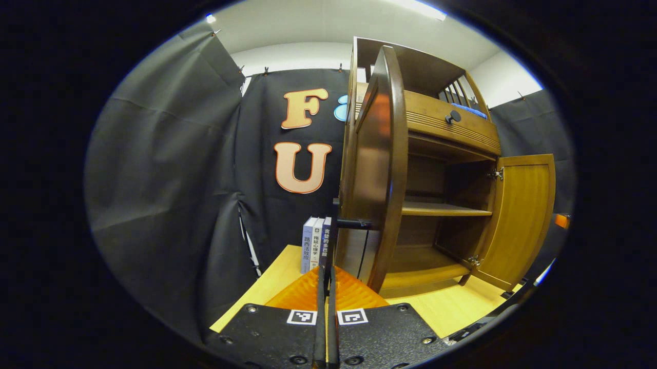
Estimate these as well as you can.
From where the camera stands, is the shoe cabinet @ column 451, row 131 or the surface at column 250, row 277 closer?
The shoe cabinet @ column 451, row 131.
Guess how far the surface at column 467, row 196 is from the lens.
51.3 centimeters.
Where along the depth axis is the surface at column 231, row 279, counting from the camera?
69.1 centimeters.
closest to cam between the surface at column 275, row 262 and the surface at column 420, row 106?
The surface at column 420, row 106.
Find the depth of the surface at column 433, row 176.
68.5 centimeters.
